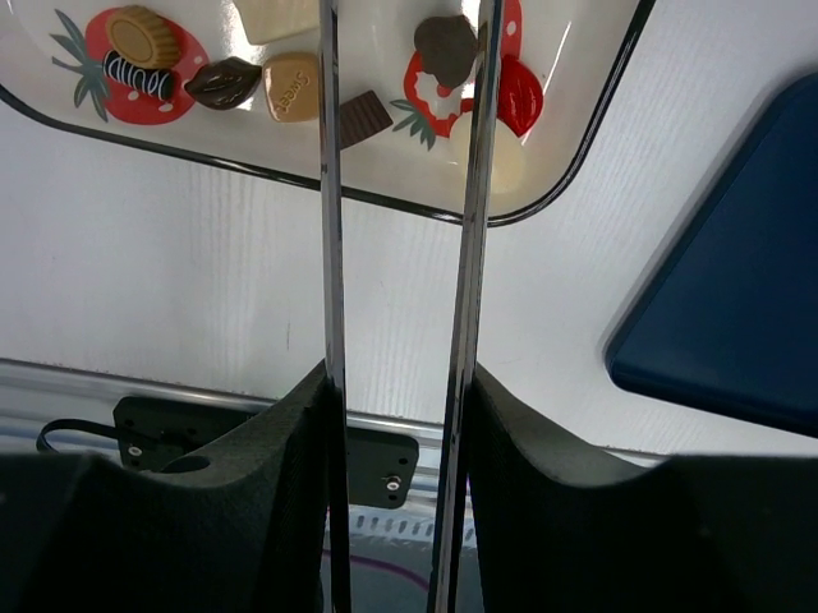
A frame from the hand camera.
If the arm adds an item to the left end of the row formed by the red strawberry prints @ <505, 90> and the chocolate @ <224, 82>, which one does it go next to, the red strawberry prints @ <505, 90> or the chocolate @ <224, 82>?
the chocolate
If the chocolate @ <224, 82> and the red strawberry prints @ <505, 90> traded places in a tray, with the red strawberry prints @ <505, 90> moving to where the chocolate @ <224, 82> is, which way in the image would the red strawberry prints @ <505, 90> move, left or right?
left
